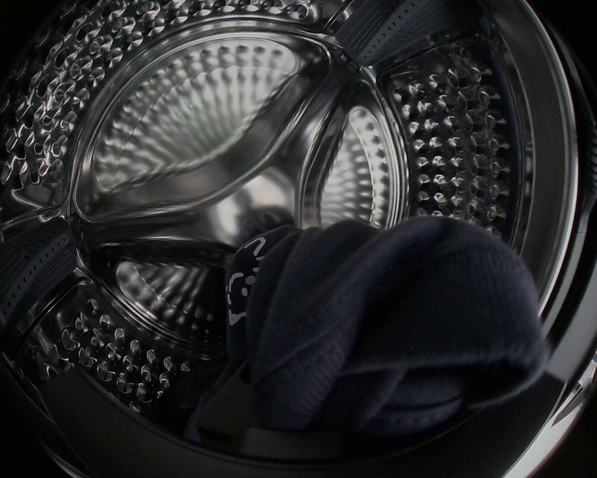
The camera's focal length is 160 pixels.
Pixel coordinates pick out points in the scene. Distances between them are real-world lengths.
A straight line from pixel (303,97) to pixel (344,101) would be 65 millimeters long.
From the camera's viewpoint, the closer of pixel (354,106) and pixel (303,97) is pixel (303,97).
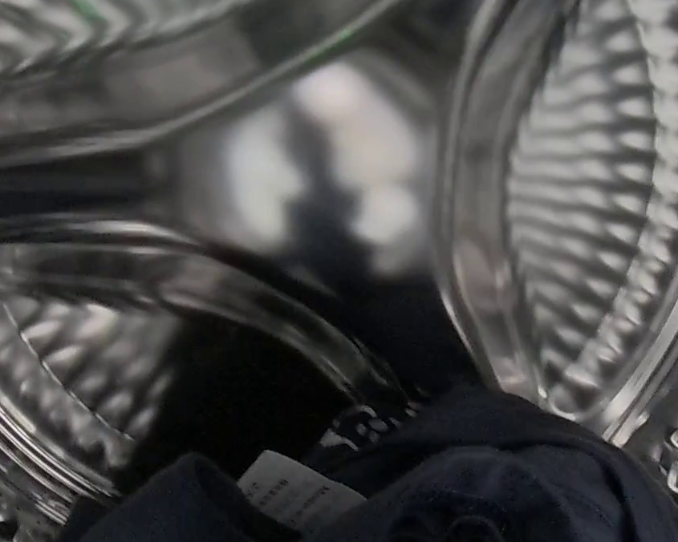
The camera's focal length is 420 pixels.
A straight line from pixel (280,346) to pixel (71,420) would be 144 millimeters long.
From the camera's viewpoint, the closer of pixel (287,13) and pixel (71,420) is pixel (287,13).
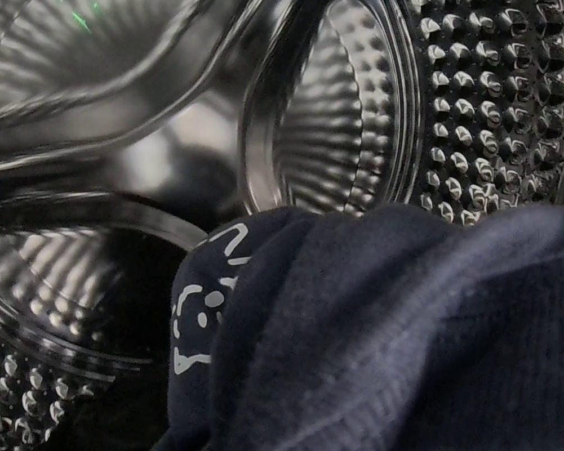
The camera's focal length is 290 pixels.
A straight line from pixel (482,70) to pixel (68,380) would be 494 millimeters long.
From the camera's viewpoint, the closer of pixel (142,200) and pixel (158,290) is pixel (142,200).
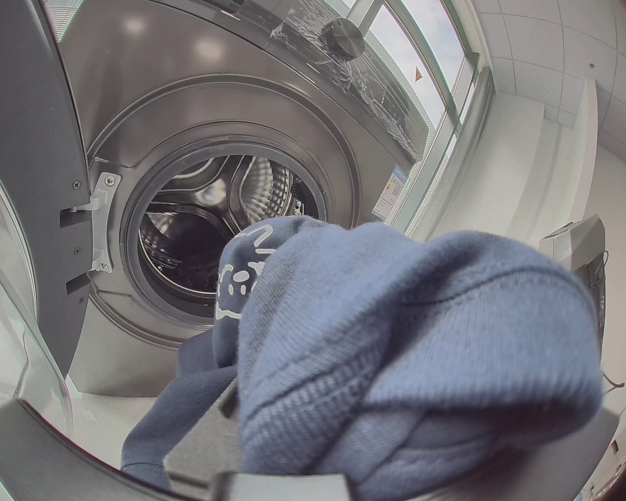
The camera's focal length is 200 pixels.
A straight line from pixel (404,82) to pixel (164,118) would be 375 millimeters long.
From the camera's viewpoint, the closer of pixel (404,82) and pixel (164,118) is pixel (164,118).
